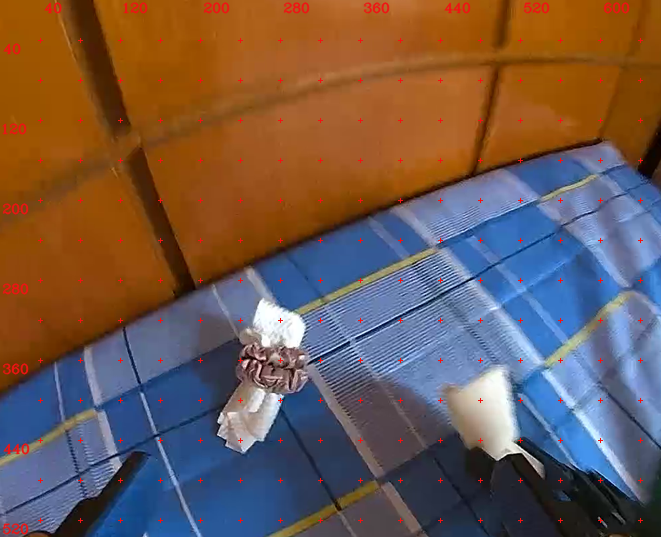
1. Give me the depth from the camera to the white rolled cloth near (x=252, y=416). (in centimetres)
Approx. 27 centimeters
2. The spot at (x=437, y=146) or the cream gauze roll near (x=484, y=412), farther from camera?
The spot at (x=437, y=146)
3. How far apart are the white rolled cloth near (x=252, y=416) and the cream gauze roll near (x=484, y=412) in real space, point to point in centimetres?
Approx. 16 centimeters
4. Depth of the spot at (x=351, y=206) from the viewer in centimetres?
Approx. 43 centimeters
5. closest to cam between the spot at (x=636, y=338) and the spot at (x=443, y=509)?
The spot at (x=443, y=509)
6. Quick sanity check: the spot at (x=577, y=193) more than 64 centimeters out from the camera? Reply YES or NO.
NO
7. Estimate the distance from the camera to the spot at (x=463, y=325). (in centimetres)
Approx. 34 centimeters
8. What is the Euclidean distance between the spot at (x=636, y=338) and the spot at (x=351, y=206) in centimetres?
Approx. 33 centimeters
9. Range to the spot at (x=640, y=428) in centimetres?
Approx. 27 centimeters
